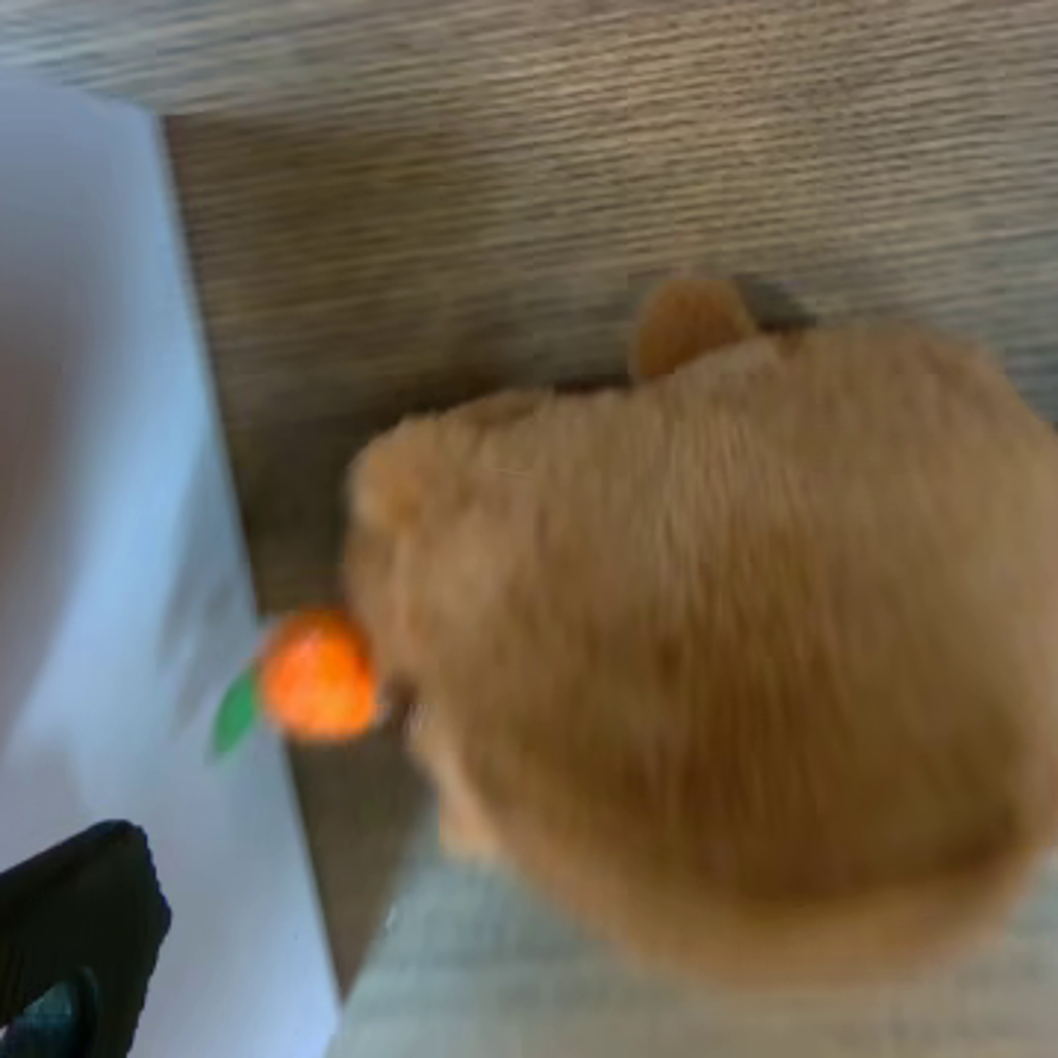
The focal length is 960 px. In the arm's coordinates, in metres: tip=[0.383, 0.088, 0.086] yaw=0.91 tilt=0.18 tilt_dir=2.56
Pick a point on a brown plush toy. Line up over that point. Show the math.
Brown plush toy: at (723, 576)
Going straight down, the gripper lands at: (619, 813)
Error right in the image ≈ 0.012 m
Error up in the image ≈ 0.026 m
Image right, in the arm's axes = (cos(yaw), sin(yaw)) = (cos(0.91), sin(0.91)) = (0.614, 0.790)
Image up, in the arm's axes = (-sin(yaw), cos(yaw)) = (-0.790, 0.614)
Move = error right * image right + error up * image up = 0.012 * (0.614, 0.790) + 0.026 * (-0.790, 0.614) = (-0.013, 0.025) m
New position = tip + move = (0.383, 0.088) + (-0.013, 0.025) = (0.370, 0.113) m
Distance to move = sqrt((-0.013)^2 + 0.025^2) = 0.028 m
Lined up before the move (within 0.02 m)? 0.028 >= 0.02, so no
